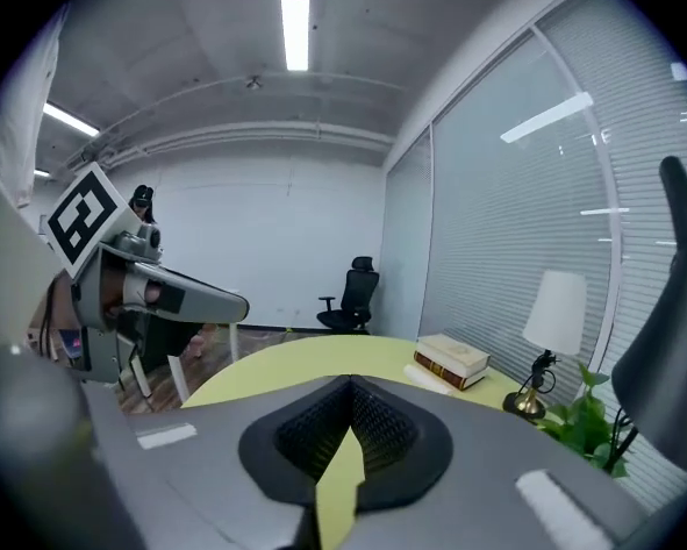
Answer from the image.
Estimate depth: point (507, 302). 0.59 meters
Between point (396, 285) and point (438, 391), which is further from where the shot was taken? point (396, 285)
What's the camera's distance to point (228, 349)? 1.79 meters
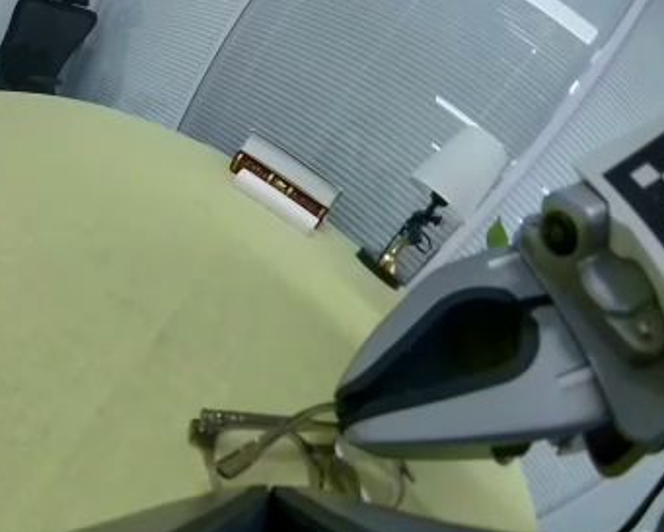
Estimate depth: point (404, 96). 0.90 meters
Between point (470, 184) and point (258, 213), which is further from where the shot was taken? point (470, 184)
What's the camera's distance to point (14, 266)? 0.10 meters
